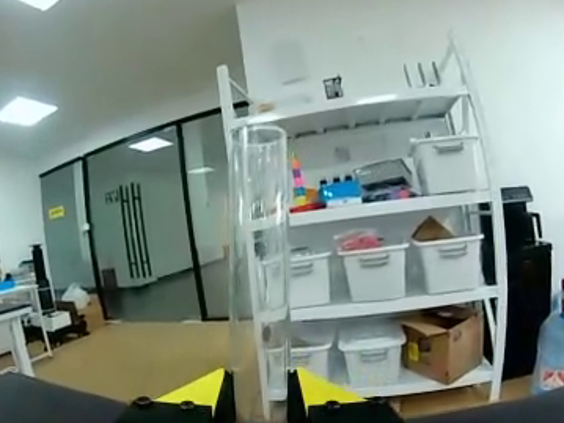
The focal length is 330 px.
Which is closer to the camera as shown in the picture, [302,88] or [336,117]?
[336,117]

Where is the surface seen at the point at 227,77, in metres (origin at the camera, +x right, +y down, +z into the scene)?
(-0.260, -0.657, 1.516)

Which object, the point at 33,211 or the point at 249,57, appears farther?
the point at 33,211

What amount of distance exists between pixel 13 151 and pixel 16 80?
2234mm

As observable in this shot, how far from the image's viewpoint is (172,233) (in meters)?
3.584

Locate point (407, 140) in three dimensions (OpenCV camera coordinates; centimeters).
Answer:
(71.8, -41.9, 178.9)

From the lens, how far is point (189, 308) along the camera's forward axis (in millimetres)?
3523

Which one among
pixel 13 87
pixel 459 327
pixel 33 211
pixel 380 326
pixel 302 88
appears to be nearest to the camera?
pixel 459 327

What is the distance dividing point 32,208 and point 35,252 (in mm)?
1531

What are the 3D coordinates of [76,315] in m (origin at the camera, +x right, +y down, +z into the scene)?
(-2.403, 1.150, 3.199)

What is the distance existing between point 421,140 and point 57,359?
335.0 cm

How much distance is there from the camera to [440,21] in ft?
5.511

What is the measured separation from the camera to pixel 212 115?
11.273 ft

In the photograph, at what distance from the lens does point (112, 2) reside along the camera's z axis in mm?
1783

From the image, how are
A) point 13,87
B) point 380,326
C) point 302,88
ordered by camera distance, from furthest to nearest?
point 13,87 > point 302,88 > point 380,326

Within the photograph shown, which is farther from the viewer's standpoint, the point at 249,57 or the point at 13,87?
the point at 13,87

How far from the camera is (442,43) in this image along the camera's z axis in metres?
1.694

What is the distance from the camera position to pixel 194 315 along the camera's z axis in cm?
350.2

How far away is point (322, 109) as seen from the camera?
1444 millimetres

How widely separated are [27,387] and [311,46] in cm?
209.2

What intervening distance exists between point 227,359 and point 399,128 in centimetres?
200.5

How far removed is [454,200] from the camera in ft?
4.111

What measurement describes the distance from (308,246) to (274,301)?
1.815 metres
